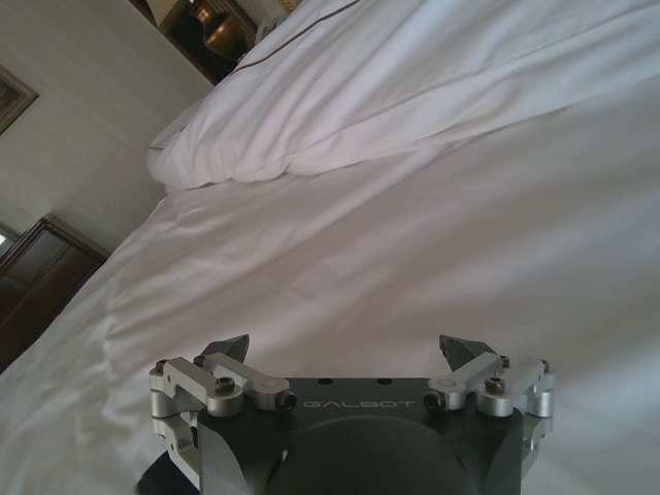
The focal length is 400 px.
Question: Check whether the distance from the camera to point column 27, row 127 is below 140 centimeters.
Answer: no

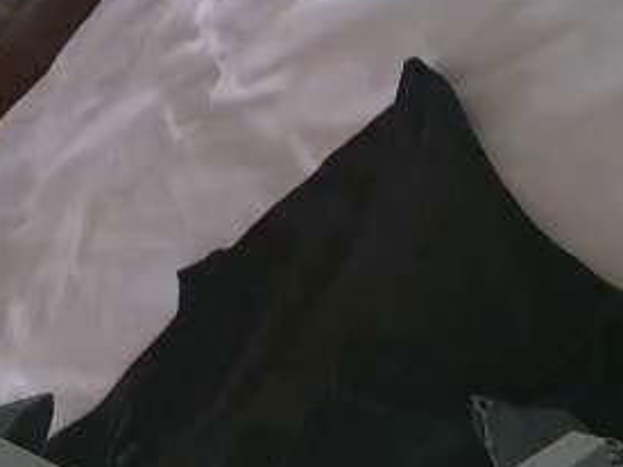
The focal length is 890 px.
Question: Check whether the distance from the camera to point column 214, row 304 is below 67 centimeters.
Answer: yes

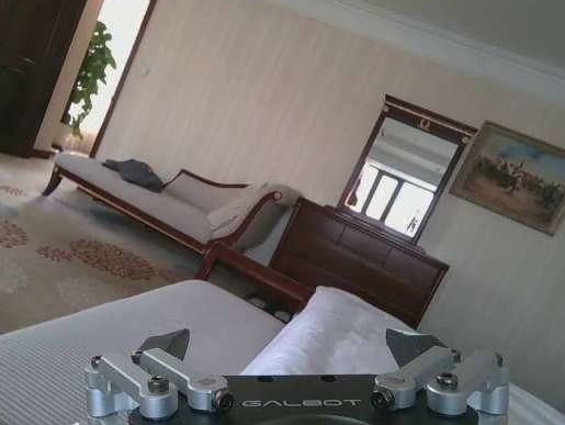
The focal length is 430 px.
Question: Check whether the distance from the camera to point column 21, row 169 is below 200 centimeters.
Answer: no

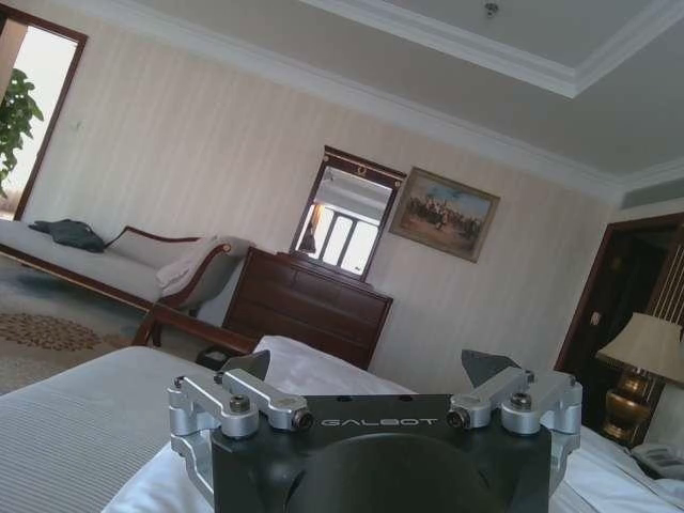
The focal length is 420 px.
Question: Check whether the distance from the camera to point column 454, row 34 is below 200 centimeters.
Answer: no

